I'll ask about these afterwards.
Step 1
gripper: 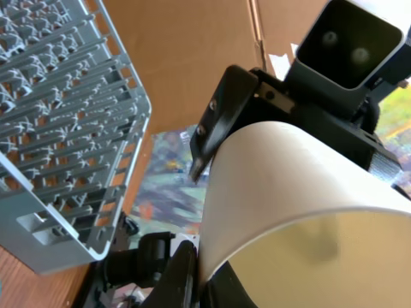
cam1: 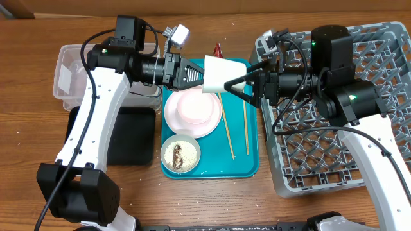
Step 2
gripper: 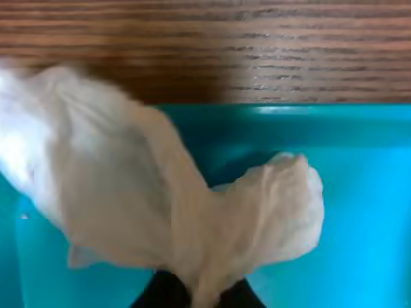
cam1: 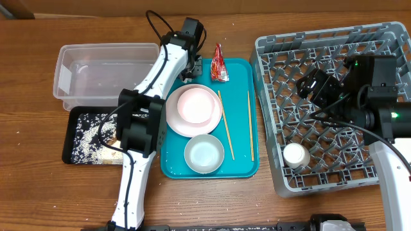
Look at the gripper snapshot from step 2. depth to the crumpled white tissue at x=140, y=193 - 87 mm
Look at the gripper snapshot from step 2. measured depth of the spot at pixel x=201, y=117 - 77 mm
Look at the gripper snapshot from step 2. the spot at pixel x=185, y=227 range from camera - 82 mm
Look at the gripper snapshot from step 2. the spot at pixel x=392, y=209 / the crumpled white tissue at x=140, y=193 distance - 86 mm
